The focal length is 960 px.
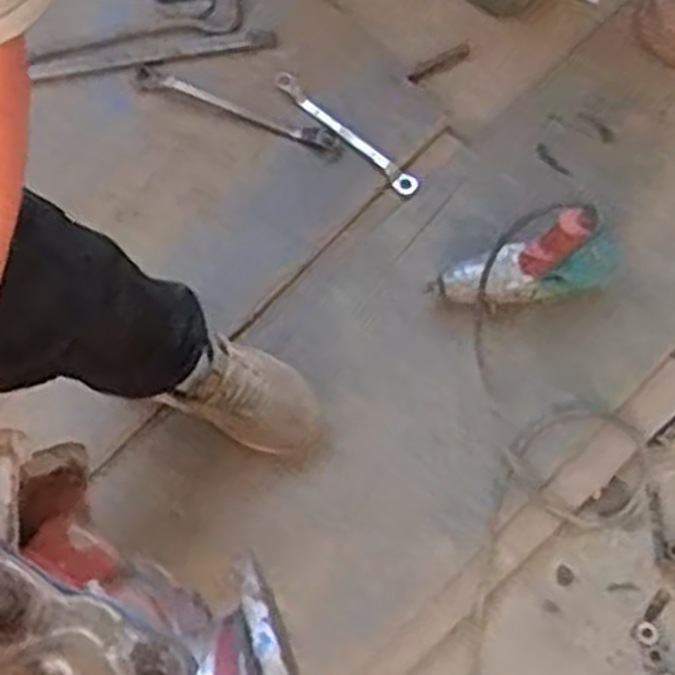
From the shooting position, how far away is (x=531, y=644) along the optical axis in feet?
4.440

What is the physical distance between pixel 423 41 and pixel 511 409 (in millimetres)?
555

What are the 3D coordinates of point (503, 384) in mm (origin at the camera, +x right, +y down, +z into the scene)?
(217, 56, 1377)

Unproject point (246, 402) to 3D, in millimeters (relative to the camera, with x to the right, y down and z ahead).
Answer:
(-117, 80, 1245)

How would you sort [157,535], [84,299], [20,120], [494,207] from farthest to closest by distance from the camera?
[494,207] → [157,535] → [84,299] → [20,120]

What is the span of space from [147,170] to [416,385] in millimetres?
477

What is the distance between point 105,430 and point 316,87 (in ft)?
1.896

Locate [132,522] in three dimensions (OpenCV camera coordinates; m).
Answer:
(-0.276, 0.245, 1.307)

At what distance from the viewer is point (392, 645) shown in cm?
132.1

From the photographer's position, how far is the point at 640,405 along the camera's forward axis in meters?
1.400

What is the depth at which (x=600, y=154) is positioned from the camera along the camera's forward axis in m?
1.501

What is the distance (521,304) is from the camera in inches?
54.13

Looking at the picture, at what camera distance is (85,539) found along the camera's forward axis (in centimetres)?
93.5

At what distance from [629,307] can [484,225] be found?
0.218 meters

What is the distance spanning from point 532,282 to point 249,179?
0.409 meters

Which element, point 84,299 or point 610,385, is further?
point 610,385

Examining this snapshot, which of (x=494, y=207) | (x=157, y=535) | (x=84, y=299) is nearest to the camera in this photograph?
(x=84, y=299)

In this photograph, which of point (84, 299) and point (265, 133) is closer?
point (84, 299)

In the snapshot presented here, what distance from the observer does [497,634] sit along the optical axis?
134.5 centimetres

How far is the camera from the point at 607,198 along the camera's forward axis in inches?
59.00

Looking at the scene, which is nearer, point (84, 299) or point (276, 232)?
point (84, 299)

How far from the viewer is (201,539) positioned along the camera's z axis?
4.312 feet

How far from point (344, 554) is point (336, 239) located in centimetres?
41.8
